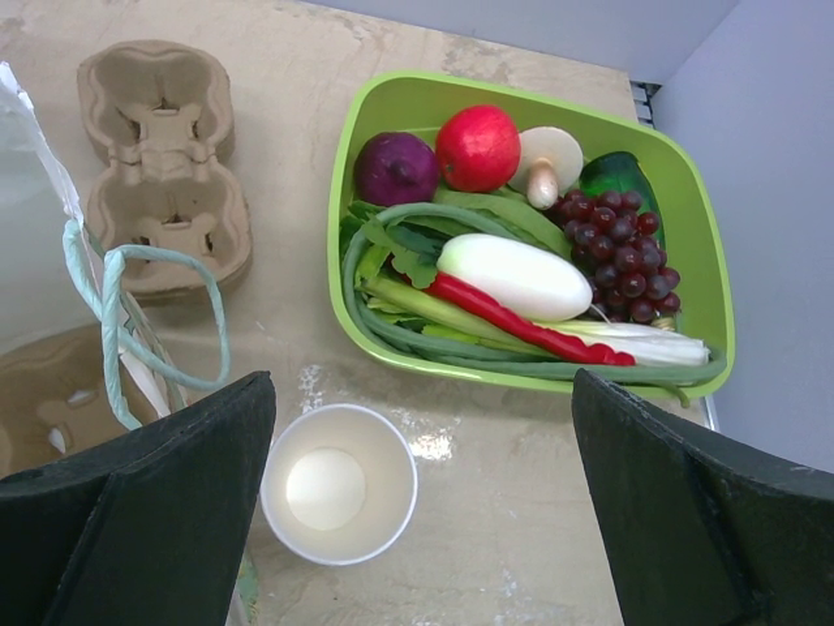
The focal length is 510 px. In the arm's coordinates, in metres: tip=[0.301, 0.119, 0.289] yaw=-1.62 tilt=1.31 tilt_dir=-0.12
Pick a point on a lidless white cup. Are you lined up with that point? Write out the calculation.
Lidless white cup: at (340, 475)
Going straight down, the gripper lands at: (343, 486)
Gap right in the picture ≈ -0.002 m
Gap up in the picture ≈ 0.008 m
Picture right, in the arm's axes = (cos(yaw), sin(yaw)) = (cos(-1.62), sin(-1.62)) = (-0.049, -0.999)
Picture up, in the arm's axes = (-sin(yaw), cos(yaw)) = (0.999, -0.049)
Move = gap right × picture right + gap up × picture up = -0.002 × (-0.049, -0.999) + 0.008 × (0.999, -0.049) = (0.008, 0.002) m
New position = tip + move = (0.301, 0.119) + (0.008, 0.002) = (0.309, 0.121) m
Distance to move = √(0.008² + 0.002²) = 0.008 m
Lined up (within 0.02 m)? 0.008 < 0.02, so yes
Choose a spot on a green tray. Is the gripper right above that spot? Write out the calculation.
Green tray: at (398, 101)
Going straight down, the gripper lands at: (343, 486)
Gap right in the picture ≈ 0.022 m
Gap up in the picture ≈ 0.327 m
Picture right, in the arm's axes = (cos(yaw), sin(yaw)) = (cos(-1.62), sin(-1.62)) = (-0.049, -0.999)
Picture up, in the arm's axes = (-sin(yaw), cos(yaw)) = (0.999, -0.049)
Move = gap right × picture right + gap up × picture up = 0.022 × (-0.049, -0.999) + 0.327 × (0.999, -0.049) = (0.326, -0.038) m
New position = tip + move = (0.301, 0.119) + (0.326, -0.038) = (0.627, 0.081) m
Distance to move = √(0.326² + (-0.038)²) = 0.328 m
Lined up (within 0.02 m)? 0.328 ≥ 0.02, so no
